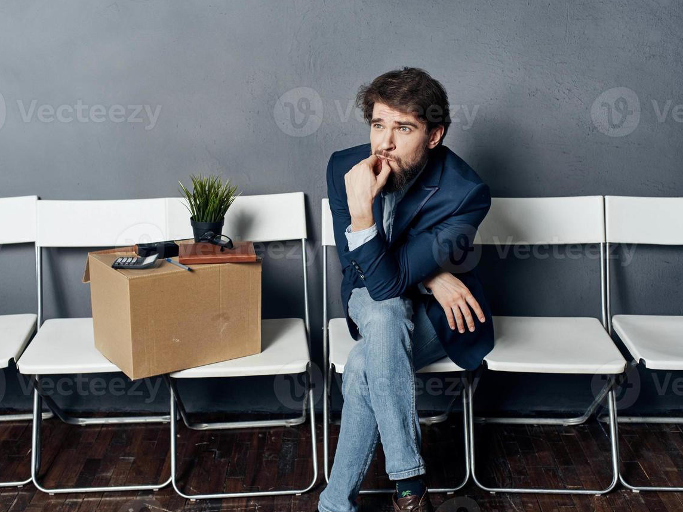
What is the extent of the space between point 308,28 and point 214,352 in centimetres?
130

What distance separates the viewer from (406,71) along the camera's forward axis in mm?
2404

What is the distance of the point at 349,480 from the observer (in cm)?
225

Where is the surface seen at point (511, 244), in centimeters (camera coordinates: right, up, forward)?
(70, 5, 299)

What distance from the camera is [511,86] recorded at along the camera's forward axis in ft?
9.39

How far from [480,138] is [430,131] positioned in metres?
0.57

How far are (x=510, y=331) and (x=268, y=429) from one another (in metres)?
1.09

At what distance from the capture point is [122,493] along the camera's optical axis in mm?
2573

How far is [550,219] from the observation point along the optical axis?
288cm

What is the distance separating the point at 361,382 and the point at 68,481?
1.21 metres

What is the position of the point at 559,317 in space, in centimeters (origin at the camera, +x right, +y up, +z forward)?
(89, -25, 296)

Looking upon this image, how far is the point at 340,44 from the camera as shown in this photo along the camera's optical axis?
2.82m

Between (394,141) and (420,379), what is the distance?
1183 mm

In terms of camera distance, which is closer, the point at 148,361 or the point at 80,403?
the point at 148,361

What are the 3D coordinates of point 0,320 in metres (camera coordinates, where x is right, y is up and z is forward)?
(-1.33, -0.25, 2.79)

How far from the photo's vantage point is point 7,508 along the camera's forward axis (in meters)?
2.47

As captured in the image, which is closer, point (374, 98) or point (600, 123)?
point (374, 98)

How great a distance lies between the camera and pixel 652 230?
289 cm

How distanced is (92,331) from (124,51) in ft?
3.58

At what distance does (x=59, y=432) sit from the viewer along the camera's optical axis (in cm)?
296

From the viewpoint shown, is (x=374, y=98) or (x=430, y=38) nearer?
(x=374, y=98)
